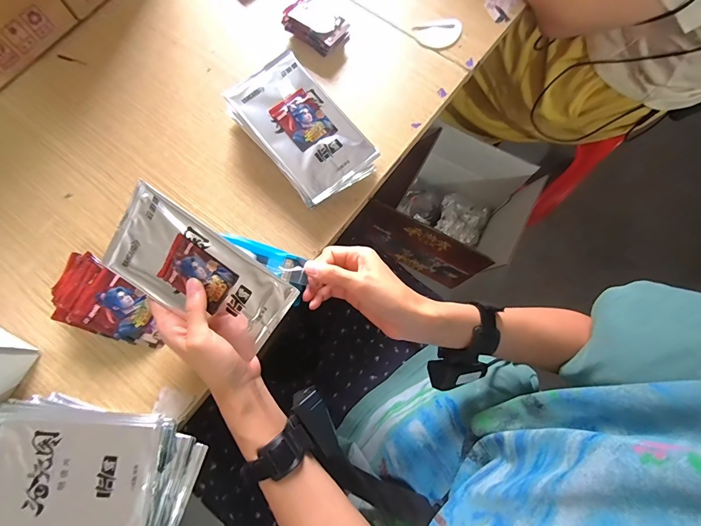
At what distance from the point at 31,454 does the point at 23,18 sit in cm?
52.4

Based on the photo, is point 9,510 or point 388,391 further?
point 388,391

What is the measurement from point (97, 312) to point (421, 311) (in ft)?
1.094

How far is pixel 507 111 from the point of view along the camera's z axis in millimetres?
897

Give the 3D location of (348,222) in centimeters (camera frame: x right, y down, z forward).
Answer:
(-0.2, -5.1, 44.9)

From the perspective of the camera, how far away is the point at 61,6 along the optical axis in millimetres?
481

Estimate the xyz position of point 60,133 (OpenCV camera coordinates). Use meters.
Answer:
(-0.381, -0.170, 0.467)

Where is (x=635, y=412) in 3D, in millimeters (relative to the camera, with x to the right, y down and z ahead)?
(221, 116, 275)

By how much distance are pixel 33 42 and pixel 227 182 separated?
33.0 centimetres

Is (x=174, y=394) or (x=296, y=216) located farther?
(x=296, y=216)

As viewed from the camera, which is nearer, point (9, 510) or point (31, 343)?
point (9, 510)

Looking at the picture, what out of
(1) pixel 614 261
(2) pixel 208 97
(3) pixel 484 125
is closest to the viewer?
(2) pixel 208 97

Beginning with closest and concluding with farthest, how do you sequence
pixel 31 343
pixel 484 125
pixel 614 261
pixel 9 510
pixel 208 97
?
pixel 9 510, pixel 31 343, pixel 208 97, pixel 484 125, pixel 614 261

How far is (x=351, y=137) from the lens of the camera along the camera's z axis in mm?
434

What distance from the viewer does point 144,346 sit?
39.3 centimetres

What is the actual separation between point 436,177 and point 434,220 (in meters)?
0.149

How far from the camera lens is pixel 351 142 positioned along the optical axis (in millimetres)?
432

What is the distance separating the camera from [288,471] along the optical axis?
34.3cm

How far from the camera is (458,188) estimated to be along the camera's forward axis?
1206 mm

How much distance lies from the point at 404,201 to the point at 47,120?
2.885 feet

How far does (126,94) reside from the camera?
48.9 centimetres

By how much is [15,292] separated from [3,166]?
0.171 meters

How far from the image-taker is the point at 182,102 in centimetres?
48.4
